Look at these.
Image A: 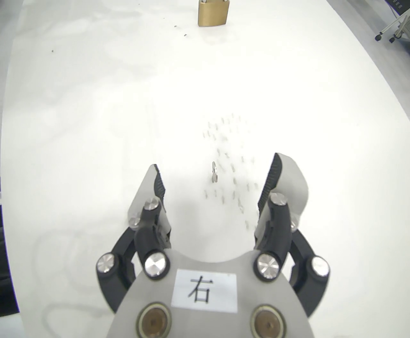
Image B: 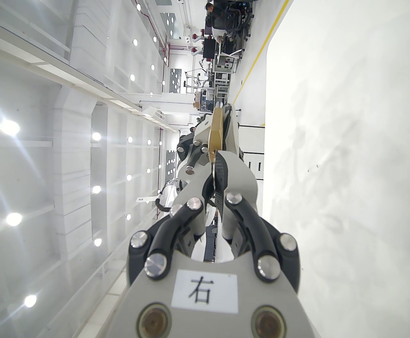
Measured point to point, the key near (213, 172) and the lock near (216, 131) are four centimetres apart.
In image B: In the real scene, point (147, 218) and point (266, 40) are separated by six hundred twenty-two centimetres, point to point.
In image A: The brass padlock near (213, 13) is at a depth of twenty-one centimetres.
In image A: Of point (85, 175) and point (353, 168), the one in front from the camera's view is point (85, 175).
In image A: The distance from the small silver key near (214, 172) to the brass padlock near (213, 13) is twenty-three centimetres.
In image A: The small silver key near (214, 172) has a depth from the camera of seventeen centimetres.
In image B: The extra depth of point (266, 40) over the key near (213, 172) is two hundred twenty-seven centimetres.
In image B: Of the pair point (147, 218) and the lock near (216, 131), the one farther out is point (147, 218).
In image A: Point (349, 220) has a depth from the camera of seventeen centimetres.
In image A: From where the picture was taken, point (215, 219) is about fifteen centimetres away.
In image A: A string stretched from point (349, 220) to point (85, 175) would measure thirty centimetres.
